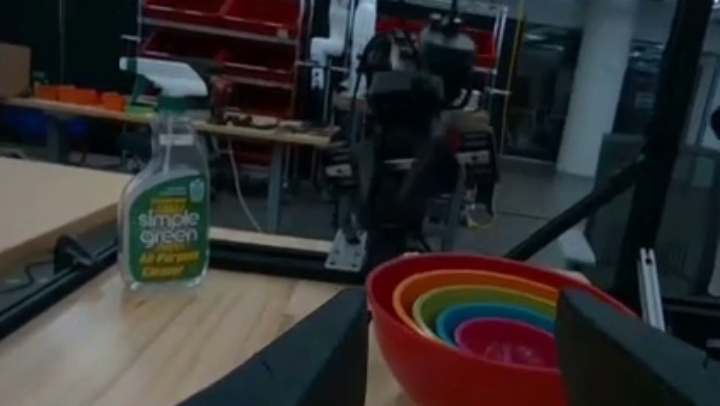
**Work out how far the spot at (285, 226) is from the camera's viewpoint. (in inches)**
Roughly 137.2 in from the viewpoint.

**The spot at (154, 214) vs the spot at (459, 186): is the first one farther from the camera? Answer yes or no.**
Yes

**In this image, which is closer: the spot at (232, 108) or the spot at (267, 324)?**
The spot at (267, 324), it seems.

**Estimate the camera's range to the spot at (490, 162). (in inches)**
20.8 in or so.

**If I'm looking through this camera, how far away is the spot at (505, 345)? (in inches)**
Somewhere near 22.1 in.

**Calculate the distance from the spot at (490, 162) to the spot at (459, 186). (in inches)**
Around 1.5 in, point to point.

